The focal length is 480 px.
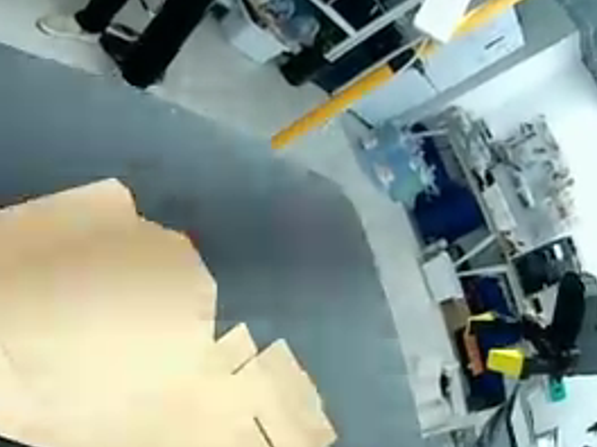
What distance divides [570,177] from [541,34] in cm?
140.4

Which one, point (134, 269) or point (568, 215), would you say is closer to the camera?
point (134, 269)

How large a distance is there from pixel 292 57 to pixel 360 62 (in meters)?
0.74

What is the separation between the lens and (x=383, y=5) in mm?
3461

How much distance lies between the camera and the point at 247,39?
2.85 m

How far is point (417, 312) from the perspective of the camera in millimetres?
3483

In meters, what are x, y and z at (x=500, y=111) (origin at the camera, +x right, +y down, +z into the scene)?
(2.245, -1.236, 4.786)

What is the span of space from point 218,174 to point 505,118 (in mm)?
4942

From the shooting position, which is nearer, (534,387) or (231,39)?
(231,39)

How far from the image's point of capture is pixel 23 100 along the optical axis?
36.9 cm

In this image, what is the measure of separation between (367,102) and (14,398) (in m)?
4.31

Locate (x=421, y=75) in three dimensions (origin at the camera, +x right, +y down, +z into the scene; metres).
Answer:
(1.172, -1.343, 4.137)

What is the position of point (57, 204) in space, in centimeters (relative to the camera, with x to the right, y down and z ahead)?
(-19.0, -1.9, 34.7)

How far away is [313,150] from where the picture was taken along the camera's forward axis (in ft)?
10.17

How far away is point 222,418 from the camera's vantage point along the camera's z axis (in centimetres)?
39.3

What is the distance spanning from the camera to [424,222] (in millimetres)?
4506

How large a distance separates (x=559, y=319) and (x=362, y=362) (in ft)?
0.98

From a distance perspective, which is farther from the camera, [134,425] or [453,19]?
[453,19]

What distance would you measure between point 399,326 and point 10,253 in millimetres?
2948

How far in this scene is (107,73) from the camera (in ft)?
5.71

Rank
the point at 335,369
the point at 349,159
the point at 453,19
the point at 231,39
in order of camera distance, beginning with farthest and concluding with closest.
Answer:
the point at 349,159, the point at 231,39, the point at 453,19, the point at 335,369

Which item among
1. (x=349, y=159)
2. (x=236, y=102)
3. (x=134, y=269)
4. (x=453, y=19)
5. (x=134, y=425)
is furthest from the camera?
(x=349, y=159)

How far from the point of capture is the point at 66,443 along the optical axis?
262 millimetres
